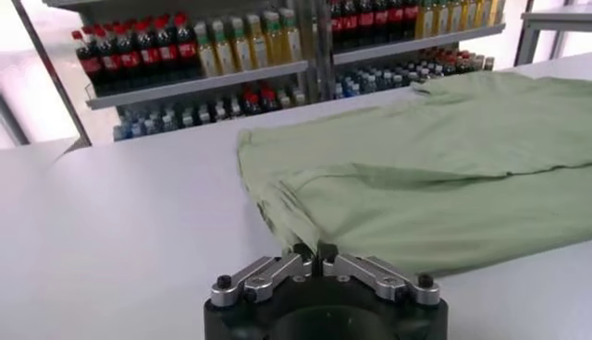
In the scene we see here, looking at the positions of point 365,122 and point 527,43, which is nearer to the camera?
point 365,122

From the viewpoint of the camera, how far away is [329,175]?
1.093 ft

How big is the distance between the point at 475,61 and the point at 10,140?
101.93 inches

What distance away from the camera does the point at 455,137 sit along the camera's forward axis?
0.391m

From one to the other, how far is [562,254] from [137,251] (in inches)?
14.71

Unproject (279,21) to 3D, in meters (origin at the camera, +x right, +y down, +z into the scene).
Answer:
(-0.068, -0.639, 1.267)

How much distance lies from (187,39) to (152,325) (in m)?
1.204

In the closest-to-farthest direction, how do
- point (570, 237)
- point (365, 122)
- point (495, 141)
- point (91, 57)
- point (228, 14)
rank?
point (570, 237)
point (495, 141)
point (365, 122)
point (91, 57)
point (228, 14)

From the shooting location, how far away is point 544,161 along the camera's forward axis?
32.8cm

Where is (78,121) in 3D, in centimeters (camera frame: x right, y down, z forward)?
(-81.8, -20.1, 113.4)

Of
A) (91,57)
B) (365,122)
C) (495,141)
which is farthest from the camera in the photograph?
(91,57)

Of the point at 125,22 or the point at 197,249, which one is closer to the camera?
the point at 197,249

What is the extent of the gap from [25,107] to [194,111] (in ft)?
3.900

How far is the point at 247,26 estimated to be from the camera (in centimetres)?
124.3

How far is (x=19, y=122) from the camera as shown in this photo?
1799 mm

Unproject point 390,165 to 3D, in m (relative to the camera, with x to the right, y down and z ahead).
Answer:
(0.110, -0.011, 0.356)

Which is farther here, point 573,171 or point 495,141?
point 495,141

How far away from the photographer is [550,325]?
0.607 feet

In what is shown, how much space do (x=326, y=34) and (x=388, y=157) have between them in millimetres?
942

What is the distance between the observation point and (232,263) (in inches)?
10.19

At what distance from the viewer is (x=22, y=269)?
28.0 cm

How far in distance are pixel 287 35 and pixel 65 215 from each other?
1.129 meters

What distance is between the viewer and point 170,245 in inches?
11.34
